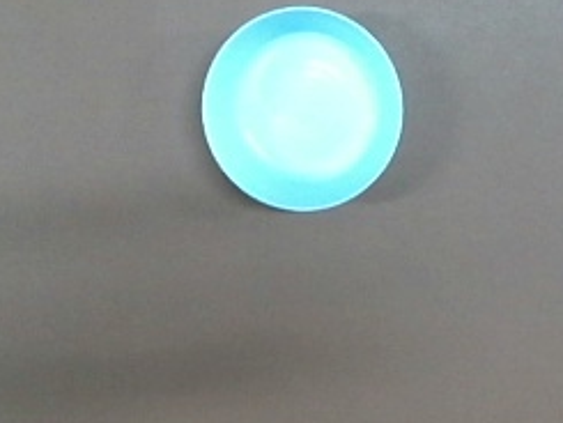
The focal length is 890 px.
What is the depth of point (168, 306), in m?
0.61
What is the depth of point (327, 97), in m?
0.56
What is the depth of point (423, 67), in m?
0.56
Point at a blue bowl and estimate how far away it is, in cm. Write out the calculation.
Position in the image: (299, 97)
Edges: (302, 8), (302, 210)
Size in pixels = 210 − 8 = 202 px
True size ≈ 12.2 cm
Depth = focal length × true size / size in pixels = 890 × 12.2 / 202 = 53.8 cm
